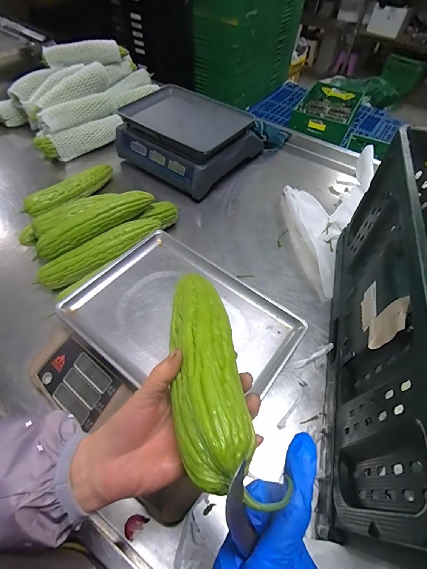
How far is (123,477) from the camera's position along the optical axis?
21.9cm

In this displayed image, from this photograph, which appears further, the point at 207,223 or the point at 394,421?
the point at 207,223

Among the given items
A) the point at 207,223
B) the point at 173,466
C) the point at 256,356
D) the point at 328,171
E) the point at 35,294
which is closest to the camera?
the point at 173,466

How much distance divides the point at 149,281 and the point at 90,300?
10.2 centimetres

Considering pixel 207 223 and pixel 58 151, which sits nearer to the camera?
pixel 207 223

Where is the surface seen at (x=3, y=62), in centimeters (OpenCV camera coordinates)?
(-69.2, -72.9, 96.9)

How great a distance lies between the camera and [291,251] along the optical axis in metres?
0.730

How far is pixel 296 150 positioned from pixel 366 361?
757 millimetres

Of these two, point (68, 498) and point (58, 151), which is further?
point (58, 151)

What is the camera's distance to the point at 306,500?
0.190m

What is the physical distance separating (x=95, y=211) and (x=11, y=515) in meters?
0.518

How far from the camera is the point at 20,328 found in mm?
576

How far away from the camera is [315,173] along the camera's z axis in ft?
3.053

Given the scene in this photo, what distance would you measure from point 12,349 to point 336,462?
22.82 inches

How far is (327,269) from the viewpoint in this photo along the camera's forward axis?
67.4cm

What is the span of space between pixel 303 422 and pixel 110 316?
368 millimetres

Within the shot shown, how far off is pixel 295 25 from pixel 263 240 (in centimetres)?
225.9

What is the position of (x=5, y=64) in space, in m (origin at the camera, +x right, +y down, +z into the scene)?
(-0.684, -0.726, 0.971)

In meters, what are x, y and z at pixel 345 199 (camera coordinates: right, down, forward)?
(0.359, -0.230, 0.798)

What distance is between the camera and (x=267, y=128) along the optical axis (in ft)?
2.980

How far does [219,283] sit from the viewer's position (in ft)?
1.733

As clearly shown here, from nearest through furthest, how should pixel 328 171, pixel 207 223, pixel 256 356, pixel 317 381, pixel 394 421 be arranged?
pixel 394 421 < pixel 256 356 < pixel 317 381 < pixel 207 223 < pixel 328 171

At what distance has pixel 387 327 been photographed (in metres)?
0.360
